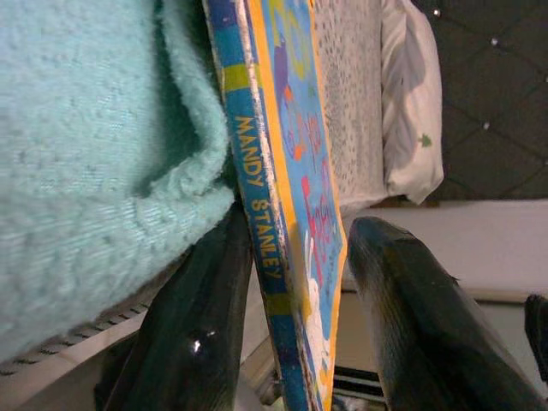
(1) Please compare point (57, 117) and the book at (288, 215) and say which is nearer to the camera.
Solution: It looks like point (57, 117) is nearer.
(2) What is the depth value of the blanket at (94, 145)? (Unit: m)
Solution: 0.073 metres.
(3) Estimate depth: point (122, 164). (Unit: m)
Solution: Around 0.074 metres.
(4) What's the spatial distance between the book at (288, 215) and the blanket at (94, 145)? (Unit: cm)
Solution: approx 5.2 centimetres
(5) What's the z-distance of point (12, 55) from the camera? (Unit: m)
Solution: Its depth is about 0.065 metres.
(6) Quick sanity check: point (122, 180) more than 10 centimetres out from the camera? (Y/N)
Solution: N
